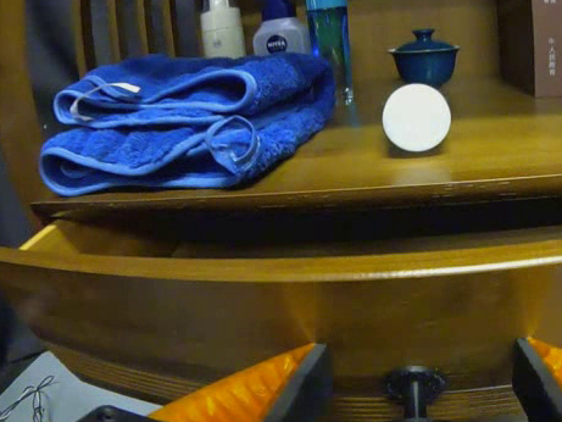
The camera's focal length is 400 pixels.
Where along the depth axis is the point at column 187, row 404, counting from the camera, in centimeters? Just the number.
10.2
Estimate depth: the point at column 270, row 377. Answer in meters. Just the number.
0.119
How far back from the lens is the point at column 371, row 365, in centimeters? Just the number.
13.2
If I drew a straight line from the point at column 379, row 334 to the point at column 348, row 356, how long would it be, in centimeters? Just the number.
1.8
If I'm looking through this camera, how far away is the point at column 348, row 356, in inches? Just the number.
5.2
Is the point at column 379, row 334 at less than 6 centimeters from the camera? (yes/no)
No.
